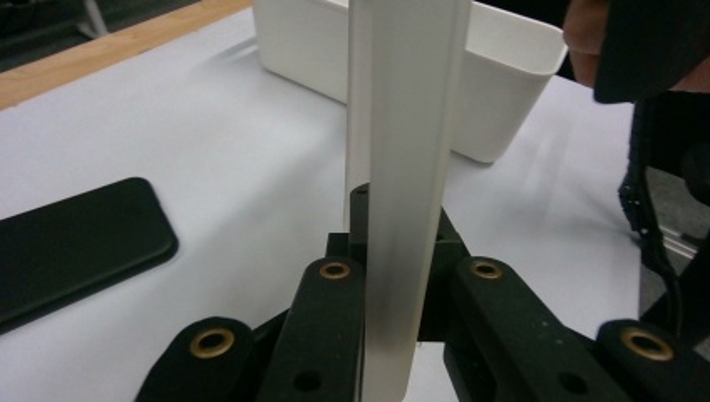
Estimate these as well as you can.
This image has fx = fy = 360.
range to the white bin at (503,76) = 10.2 inches
camera range to the spot at (64,190) = 10.2 inches
depth diff the spot at (245,173) - the pale phone case at (406,168) = 9.0 inches
distance camera to the spot at (158,124) = 12.4 inches
range to the spot at (168,96) = 13.5 inches
real distance the pale phone case at (406,168) to the white bin at (503,76) = 9.3 inches
depth at the spot at (509,149) = 13.7 inches
